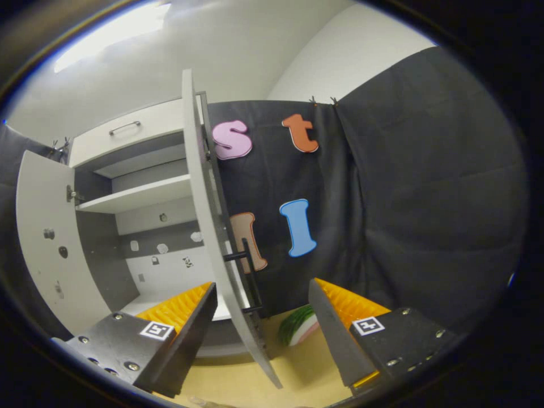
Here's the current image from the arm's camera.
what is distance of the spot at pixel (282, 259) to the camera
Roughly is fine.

Close to 847 mm.

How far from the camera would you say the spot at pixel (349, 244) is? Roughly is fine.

About 960 mm from the camera.

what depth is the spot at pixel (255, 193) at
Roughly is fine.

It's roughly 833 mm from the lens.

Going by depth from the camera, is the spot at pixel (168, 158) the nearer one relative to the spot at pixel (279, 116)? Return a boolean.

true

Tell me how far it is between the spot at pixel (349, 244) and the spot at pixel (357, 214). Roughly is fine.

~202 mm

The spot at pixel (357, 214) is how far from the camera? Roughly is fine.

It's about 975 mm away.

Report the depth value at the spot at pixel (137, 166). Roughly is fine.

It's about 579 mm away.

